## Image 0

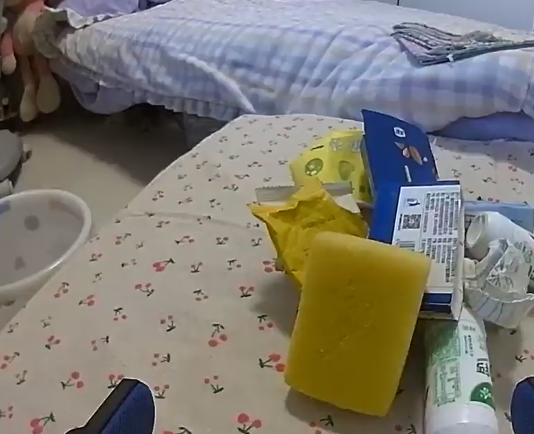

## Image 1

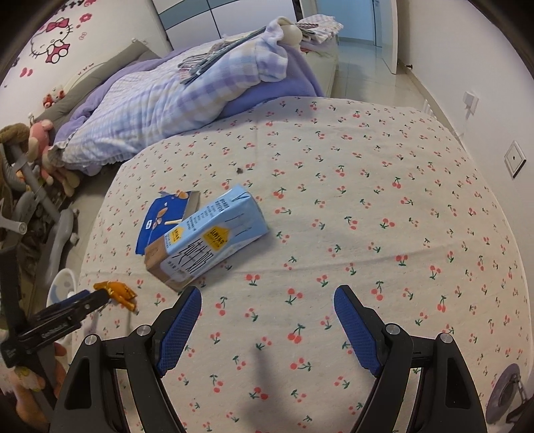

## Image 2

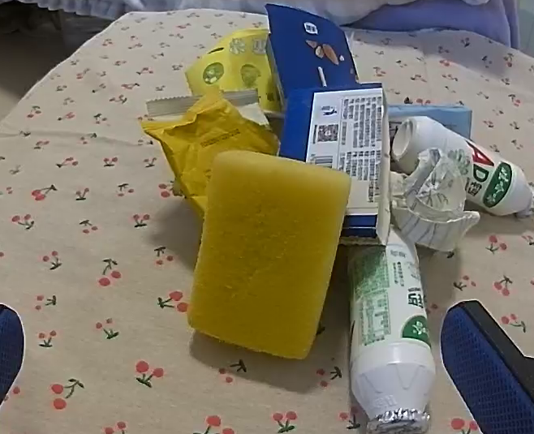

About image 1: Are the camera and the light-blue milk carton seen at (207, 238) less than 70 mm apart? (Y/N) N
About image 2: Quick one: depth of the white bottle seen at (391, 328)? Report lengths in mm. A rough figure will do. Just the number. 213
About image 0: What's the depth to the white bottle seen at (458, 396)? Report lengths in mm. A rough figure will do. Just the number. 180
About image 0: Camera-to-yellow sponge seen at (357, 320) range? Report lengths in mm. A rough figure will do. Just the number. 202
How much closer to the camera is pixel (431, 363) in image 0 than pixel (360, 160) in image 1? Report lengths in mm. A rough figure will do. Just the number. 36
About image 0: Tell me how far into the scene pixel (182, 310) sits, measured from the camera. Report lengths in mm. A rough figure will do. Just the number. 288
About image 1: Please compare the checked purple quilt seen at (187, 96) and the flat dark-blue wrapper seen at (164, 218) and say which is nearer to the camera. flat dark-blue wrapper
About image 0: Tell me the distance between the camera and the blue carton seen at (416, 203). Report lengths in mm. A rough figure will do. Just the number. 261
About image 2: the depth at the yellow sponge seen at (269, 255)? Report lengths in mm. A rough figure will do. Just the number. 218
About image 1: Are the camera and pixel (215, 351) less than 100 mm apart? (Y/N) N
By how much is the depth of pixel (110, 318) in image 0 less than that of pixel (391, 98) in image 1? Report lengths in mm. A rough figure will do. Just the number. 666
